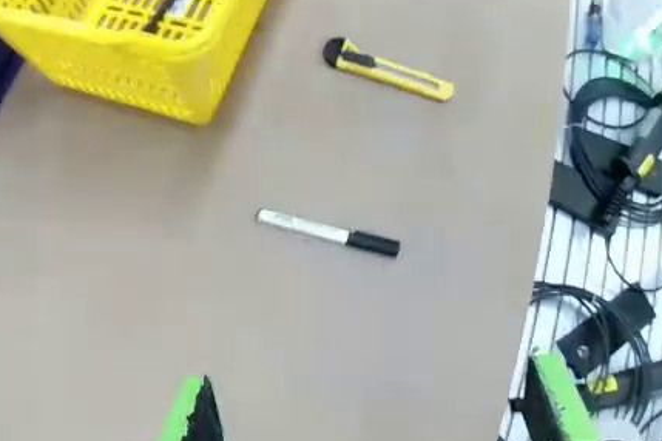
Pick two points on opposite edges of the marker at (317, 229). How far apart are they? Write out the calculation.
Actual size: about 13.7 cm
Opposite edges: (256, 215), (398, 249)
Apparent size = sqrt((398 - 256)^2 + (249 - 215)^2) = 146 px
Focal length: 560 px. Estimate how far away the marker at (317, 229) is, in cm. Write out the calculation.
Distance from the camera = focal length * actual size / apparent size = 560 * 13.7 / 146 = 52.5 cm
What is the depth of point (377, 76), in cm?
57.7
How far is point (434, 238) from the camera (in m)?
0.533
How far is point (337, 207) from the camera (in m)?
0.535
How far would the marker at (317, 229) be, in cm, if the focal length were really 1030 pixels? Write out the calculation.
Distance from the camera = focal length * actual size / apparent size = 1030 * 13.7 / 146 = 96.7 cm
